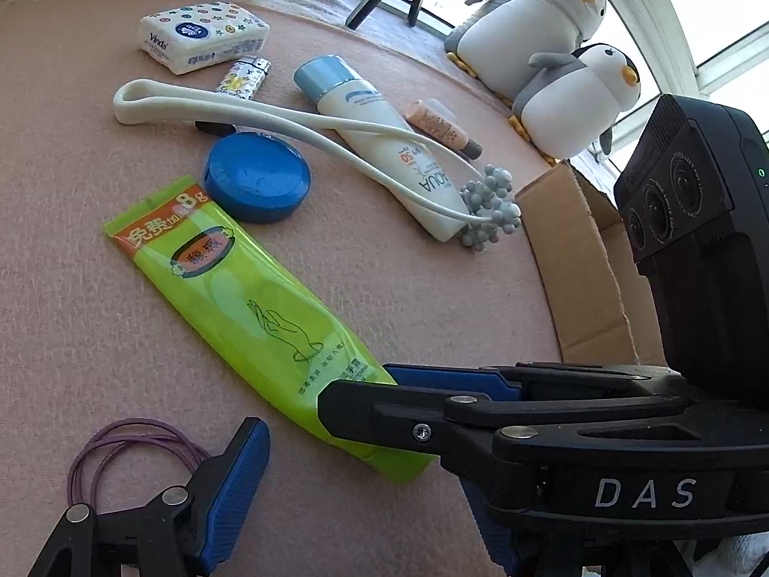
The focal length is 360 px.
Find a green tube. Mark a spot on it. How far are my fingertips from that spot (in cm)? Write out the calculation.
Where the fingertips would meet: pixel (361, 423), depth: about 13.1 cm
Green tube: pixel (264, 323), depth: about 12.3 cm
Ahead = object depth - fingertip depth = 12.3 - 13.1 = -0.8 cm
Right of the fingertips: about -3.4 cm
Down from the fingertips: about -3.7 cm
Total distance = sqrt(ahead^2 + right^2 + down^2) = sqrt((-0.8)^2 + (-3.4)^2 + (-3.7)^2) = 5.1 cm
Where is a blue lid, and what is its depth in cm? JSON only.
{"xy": [258, 178], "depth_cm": 14.3}
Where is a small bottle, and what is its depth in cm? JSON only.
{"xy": [429, 115], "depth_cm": 24.2}
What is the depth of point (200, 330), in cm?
12.0
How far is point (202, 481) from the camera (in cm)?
8.1
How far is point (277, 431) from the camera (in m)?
0.126
